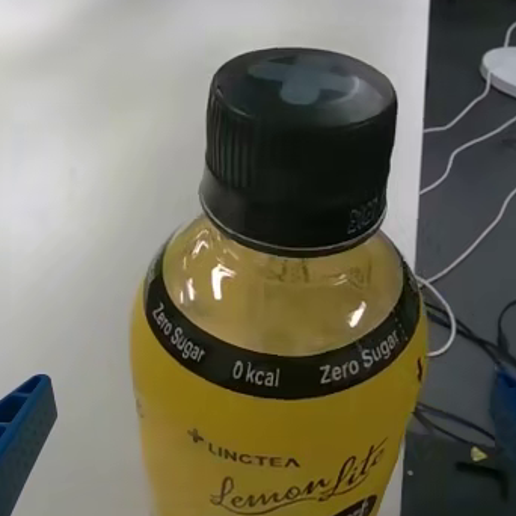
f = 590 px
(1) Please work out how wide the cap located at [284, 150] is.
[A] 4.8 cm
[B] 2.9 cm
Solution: B
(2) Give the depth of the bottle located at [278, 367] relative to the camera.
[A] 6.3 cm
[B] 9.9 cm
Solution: B
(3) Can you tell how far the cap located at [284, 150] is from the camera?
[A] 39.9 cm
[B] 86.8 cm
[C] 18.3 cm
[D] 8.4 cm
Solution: D
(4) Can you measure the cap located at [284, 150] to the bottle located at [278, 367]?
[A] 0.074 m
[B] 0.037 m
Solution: B
